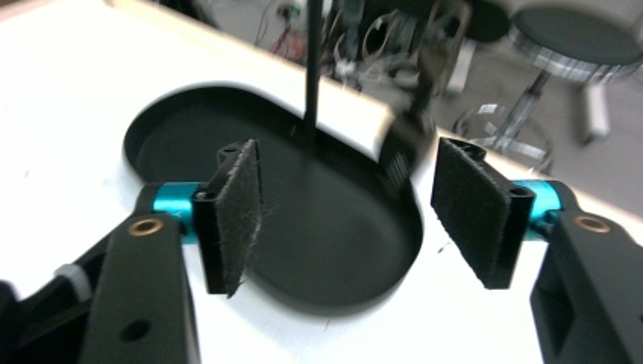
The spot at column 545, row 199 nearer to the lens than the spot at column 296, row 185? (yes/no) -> Yes
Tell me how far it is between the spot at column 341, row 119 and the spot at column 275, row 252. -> 19 cm
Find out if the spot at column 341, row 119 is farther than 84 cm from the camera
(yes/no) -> No
